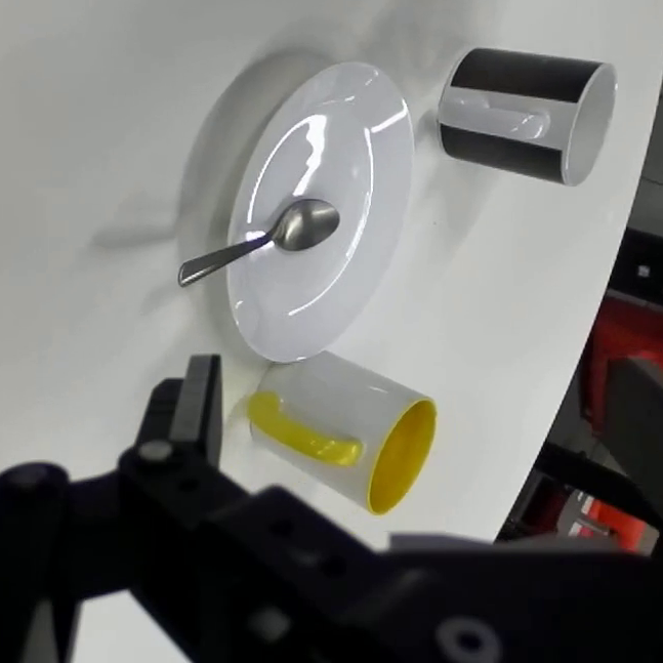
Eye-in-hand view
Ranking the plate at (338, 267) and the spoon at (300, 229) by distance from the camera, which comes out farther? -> plate
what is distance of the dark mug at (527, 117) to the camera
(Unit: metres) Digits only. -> 0.478
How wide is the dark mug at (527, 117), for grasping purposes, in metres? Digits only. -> 0.083
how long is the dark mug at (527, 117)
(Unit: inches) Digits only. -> 5.2
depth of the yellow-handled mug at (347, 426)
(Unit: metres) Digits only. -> 0.424
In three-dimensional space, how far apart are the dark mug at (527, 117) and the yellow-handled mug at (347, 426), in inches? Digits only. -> 9.6
